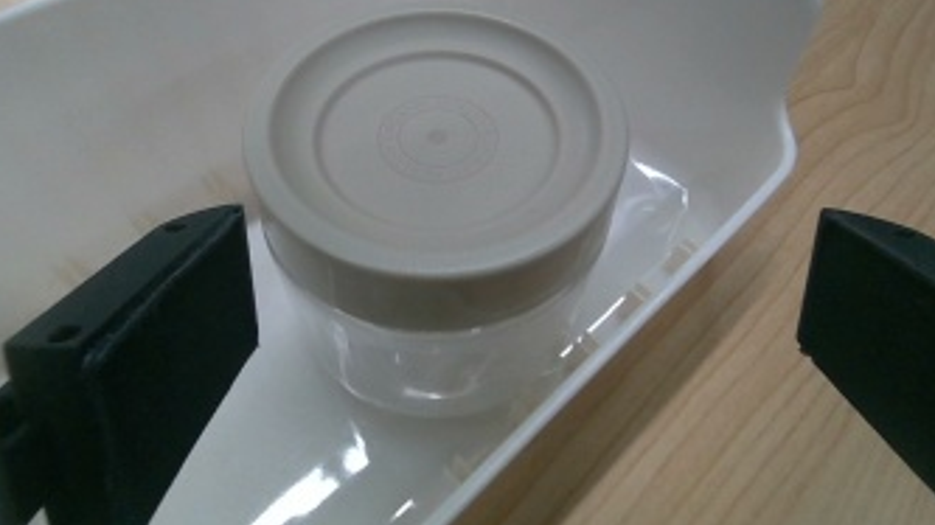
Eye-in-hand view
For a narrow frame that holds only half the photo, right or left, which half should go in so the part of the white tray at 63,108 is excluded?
right
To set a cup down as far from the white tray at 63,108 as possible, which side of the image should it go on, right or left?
right
